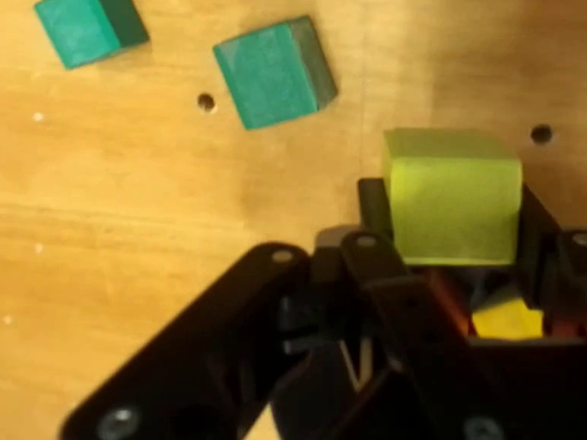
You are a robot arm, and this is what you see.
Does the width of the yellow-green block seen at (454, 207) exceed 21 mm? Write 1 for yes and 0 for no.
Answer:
1
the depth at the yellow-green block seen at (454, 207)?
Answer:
About 15.0 cm.
